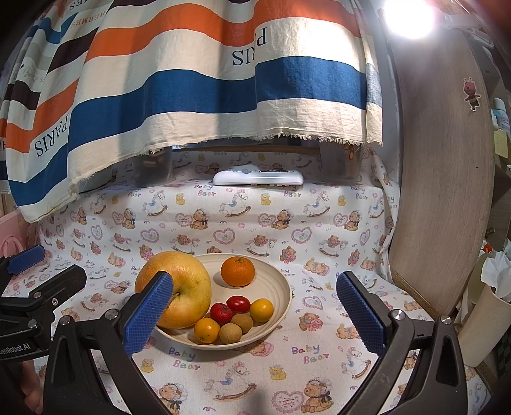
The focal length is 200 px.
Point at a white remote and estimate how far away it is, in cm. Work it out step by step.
Pixel: (242, 175)
Endpoints: (215, 174), (302, 175)
Apparent size = √((302 − 215)² + (175 − 174)²) = 87 px
True size ≈ 13.5 cm
Depth = focal length × true size ÷ apparent size = 200 × 13.5 ÷ 87 = 31.0 cm
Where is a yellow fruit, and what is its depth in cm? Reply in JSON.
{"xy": [261, 309], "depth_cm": 20.3}
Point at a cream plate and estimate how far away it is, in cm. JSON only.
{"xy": [268, 284], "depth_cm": 27.5}
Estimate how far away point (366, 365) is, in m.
0.14
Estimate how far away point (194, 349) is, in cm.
16.8
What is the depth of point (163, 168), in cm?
31.8
